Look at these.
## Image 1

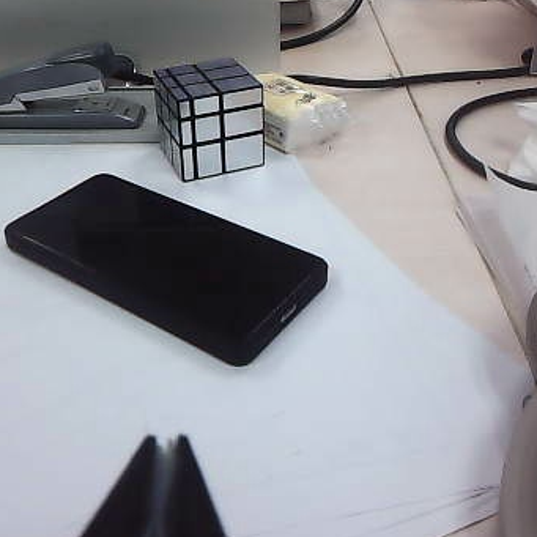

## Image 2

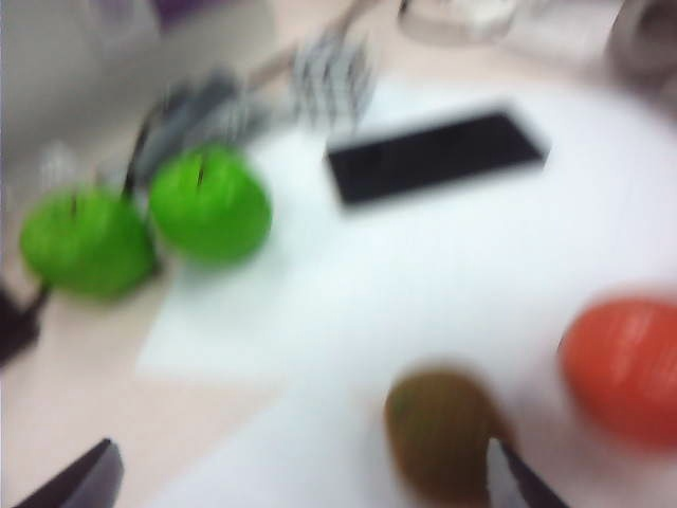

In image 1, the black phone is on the left.
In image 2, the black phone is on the right.
